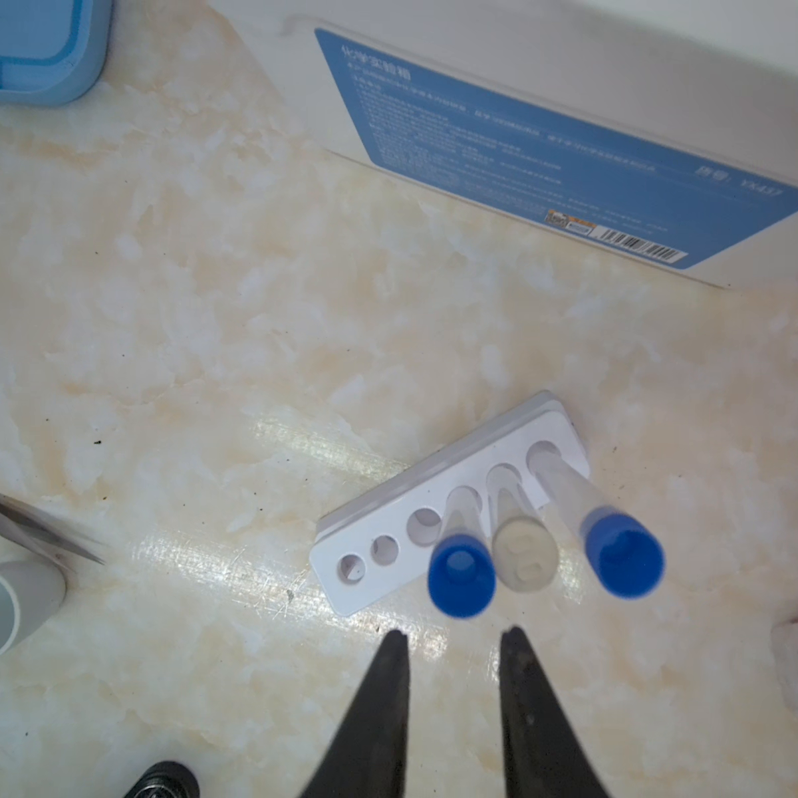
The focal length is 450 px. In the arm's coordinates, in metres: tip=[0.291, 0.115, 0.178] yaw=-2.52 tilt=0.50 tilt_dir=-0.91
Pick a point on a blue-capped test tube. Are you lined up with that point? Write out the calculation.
Blue-capped test tube: at (461, 572)
Going straight down, the gripper lands at: (452, 500)
Error right in the picture ~ 0.003 m
Error up in the picture ~ 0.015 m (measured in the arm's xy plane; from this camera angle, the point appears below the landing spot)
Picture right, in the arm's axes = (cos(yaw), sin(yaw)) = (cos(-2.52), sin(-2.52)) = (-0.813, -0.582)
Picture up, in the arm's axes = (-sin(yaw), cos(yaw)) = (0.582, -0.813)
Move = error right * picture right + error up * picture up = 0.003 * (-0.813, -0.582) + 0.015 * (0.582, -0.813) = (0.006, -0.014) m
Target = tip + move = (0.291, 0.115) + (0.006, -0.014) = (0.297, 0.101) m
Length of the move = sqrt(0.006**2 + (-0.014)**2) = 0.015 m
Lined up (within 0.02 m)? 0.015 < 0.02, so yes
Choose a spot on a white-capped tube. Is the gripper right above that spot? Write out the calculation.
White-capped tube: at (523, 546)
Going straight down, the gripper lands at: (452, 500)
Error right in the picture ~ 0.018 m
Error up in the picture ~ 0.019 m (measured in the arm's xy plane; from this camera angle, the point appears below the landing spot)
Picture right, in the arm's axes = (cos(yaw), sin(yaw)) = (cos(-2.52), sin(-2.52)) = (-0.813, -0.582)
Picture up, in the arm's axes = (-sin(yaw), cos(yaw)) = (0.582, -0.813)
Move = error right * picture right + error up * picture up = 0.018 * (-0.813, -0.582) + 0.019 * (0.582, -0.813) = (-0.004, -0.026) m
Target = tip + move = (0.291, 0.115) + (-0.004, -0.026) = (0.287, 0.089) m
Length of the move = sqrt((-0.004)**2 + (-0.026)**2) = 0.026 m
Lined up (within 0.02 m)? 0.026 >= 0.02, so no
